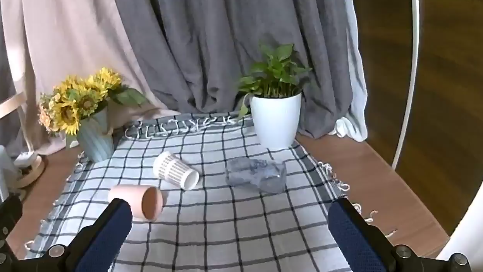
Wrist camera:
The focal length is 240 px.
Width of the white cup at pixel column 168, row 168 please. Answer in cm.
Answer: 5.9 centimeters.
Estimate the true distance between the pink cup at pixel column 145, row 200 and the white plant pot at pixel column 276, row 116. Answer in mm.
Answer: 368 millimeters.
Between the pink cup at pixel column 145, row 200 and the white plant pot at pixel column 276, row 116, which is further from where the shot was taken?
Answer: The white plant pot.
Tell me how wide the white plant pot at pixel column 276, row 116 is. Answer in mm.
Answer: 121 millimeters.
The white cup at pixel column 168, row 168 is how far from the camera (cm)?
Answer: 52.9 centimeters.
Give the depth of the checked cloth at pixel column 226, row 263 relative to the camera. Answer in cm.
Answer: 35.6 centimeters.
